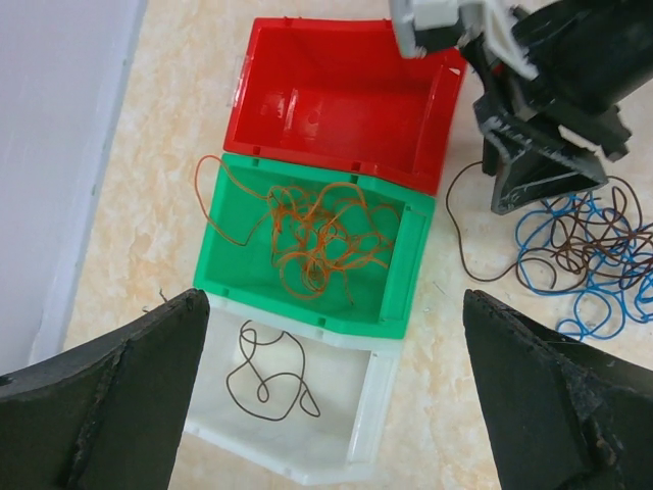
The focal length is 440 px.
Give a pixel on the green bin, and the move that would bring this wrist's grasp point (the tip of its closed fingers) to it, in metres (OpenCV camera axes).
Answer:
(405, 277), offset (0.062, 0.007, 0.212)

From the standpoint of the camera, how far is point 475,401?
37.0cm

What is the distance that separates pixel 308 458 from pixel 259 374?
10.7 centimetres

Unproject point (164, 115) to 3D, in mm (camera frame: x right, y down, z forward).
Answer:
(-186, -149, 508)

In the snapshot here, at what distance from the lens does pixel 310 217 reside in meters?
0.424

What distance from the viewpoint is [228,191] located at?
0.386 m

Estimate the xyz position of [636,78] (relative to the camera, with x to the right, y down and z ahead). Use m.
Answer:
(0.155, -0.083, 0.215)

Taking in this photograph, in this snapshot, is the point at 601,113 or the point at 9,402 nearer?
the point at 9,402

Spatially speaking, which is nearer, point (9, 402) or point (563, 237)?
point (9, 402)

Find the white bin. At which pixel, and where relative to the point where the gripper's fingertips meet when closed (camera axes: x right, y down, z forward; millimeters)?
(373, 392), offset (36, 101, 211)

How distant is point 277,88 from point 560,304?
31.6cm

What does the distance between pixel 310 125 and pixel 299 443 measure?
11.64 inches

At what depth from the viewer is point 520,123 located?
228 millimetres

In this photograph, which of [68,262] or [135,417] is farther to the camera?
[68,262]

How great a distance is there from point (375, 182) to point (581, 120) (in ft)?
0.469

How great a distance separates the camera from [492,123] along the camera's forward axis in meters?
0.228

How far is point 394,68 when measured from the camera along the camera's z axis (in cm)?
38.2

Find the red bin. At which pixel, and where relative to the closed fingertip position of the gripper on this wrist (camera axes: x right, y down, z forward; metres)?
(344, 92), offset (0.015, -0.168, 0.279)

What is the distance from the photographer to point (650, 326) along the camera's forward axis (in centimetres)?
32.9

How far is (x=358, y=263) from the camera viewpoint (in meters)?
0.409
